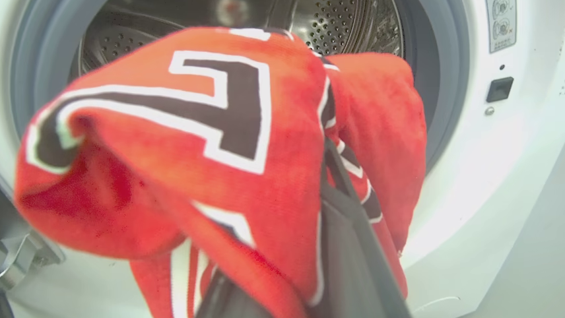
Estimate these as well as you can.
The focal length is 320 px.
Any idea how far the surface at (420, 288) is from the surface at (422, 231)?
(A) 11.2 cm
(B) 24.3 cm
A

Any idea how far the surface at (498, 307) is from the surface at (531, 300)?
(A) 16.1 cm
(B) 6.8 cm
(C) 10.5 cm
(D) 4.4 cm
B

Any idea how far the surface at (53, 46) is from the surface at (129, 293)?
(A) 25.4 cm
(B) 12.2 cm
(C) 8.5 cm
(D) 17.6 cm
A

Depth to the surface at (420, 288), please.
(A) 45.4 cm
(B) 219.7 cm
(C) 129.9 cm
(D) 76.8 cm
A

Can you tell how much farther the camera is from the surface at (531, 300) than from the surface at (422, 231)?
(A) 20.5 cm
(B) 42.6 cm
A

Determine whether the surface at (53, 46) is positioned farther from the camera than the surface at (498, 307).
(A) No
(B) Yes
A

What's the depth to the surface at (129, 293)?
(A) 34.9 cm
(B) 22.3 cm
A

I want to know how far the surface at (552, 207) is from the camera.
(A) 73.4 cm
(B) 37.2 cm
A

